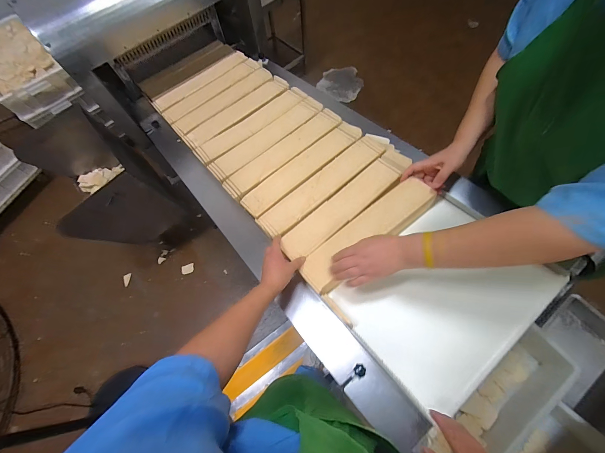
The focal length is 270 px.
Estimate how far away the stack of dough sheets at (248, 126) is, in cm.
82.5
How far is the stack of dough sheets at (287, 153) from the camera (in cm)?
75.1
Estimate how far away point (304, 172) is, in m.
0.701
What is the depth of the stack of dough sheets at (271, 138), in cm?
78.6
